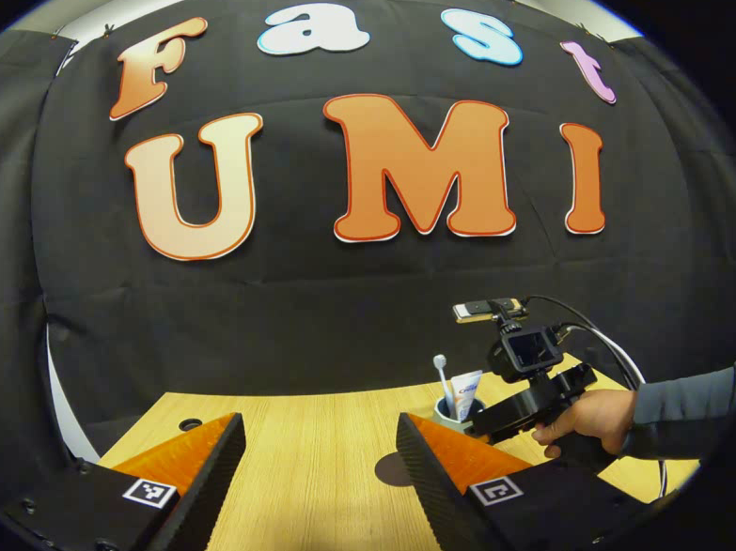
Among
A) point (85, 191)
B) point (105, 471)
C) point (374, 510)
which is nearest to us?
point (105, 471)

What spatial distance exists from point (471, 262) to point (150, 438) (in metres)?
0.821

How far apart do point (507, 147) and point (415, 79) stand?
0.248 meters

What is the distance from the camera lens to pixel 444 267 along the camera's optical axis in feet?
2.007

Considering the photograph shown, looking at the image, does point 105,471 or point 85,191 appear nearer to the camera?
point 105,471

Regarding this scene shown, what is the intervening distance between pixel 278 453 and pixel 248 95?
32.10 inches

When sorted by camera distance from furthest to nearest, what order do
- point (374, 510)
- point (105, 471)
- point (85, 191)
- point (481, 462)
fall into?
point (85, 191), point (374, 510), point (481, 462), point (105, 471)

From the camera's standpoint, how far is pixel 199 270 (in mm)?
548

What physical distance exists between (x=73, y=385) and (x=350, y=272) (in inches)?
33.74

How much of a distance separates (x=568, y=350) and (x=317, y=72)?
42.14 inches

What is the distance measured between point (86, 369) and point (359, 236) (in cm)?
81.6

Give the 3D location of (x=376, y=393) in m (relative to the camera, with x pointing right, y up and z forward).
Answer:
(0.029, -0.325, 0.682)

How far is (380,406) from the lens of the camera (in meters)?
0.627

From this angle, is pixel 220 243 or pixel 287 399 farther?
pixel 287 399

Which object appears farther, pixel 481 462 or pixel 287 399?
pixel 287 399

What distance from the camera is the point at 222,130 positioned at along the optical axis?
48.8 centimetres

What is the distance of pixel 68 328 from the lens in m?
0.474

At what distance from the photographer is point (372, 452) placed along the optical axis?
471mm

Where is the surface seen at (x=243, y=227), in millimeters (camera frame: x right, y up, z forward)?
(-235, 107, 534)

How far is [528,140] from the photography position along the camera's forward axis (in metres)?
0.546

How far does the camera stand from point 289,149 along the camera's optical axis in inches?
20.16

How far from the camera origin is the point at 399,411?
607mm

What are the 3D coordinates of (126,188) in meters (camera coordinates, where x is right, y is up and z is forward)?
(-0.531, 0.237, 0.490)
